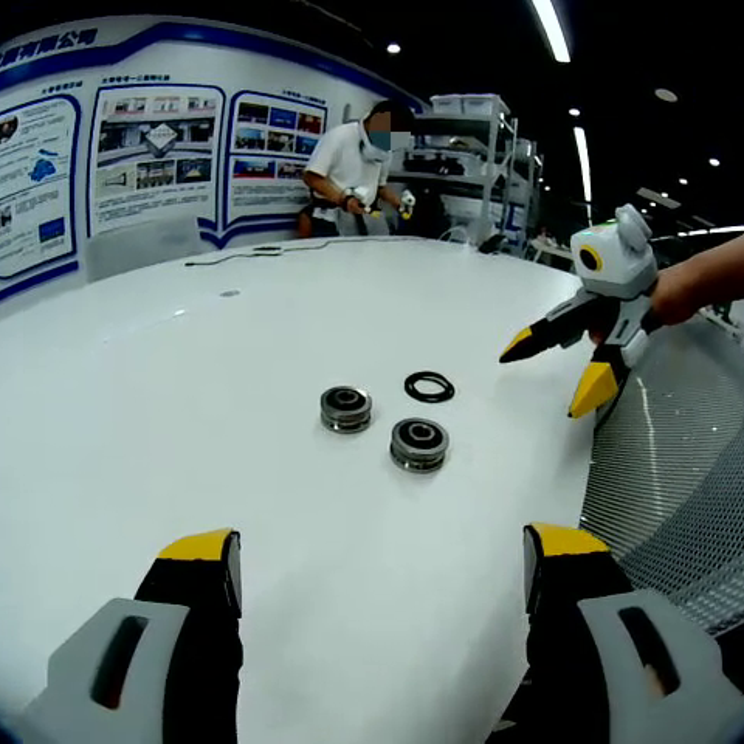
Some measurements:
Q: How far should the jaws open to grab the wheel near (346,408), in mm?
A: 38
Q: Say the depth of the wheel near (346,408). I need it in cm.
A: 25.1
